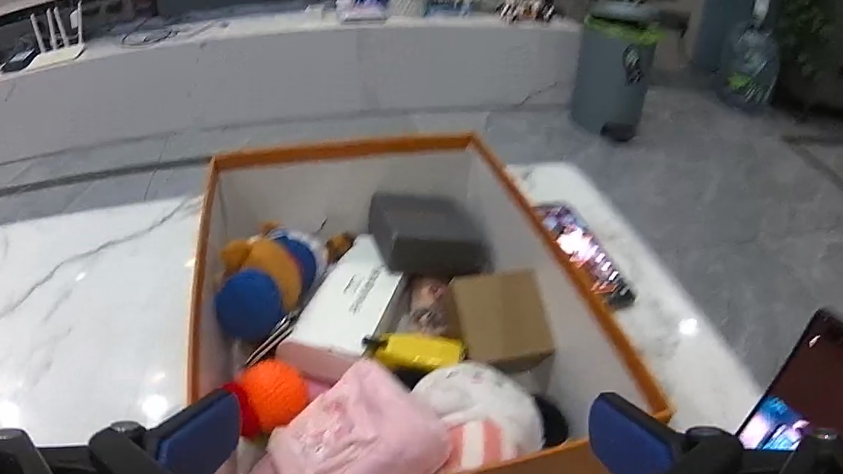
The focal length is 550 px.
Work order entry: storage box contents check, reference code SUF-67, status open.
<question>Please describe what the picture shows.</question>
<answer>An open box with orange edges, filled with plush toys, small boxes and soft pink items, sits on a white marble-patterned surface in front of a gripper, with a counter and a bin in the background.</answer>
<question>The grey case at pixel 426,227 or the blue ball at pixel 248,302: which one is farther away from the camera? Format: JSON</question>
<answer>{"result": "grey case"}</answer>
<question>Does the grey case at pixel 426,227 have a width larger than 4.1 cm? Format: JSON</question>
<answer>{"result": true}</answer>
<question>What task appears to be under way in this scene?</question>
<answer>A gripper appears to be positioned over an open box of assorted items, possibly to pick one up or put one in.</answer>
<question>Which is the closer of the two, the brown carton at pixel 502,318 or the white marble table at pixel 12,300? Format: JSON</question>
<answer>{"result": "brown carton"}</answer>
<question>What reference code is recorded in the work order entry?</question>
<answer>The recorded reference code is SUF-67.</answer>
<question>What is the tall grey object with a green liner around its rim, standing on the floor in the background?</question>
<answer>A trash bin</answer>
